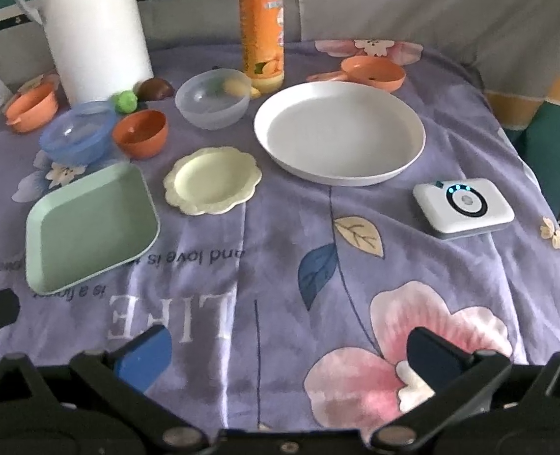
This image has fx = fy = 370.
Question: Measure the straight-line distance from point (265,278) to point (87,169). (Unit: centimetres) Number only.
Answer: 27.1

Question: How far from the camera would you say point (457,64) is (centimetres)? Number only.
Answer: 51.3

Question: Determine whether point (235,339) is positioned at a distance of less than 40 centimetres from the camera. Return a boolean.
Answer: true

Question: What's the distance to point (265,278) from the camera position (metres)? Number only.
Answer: 0.288

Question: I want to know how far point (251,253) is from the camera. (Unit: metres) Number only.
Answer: 0.305

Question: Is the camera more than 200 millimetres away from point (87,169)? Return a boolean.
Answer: true

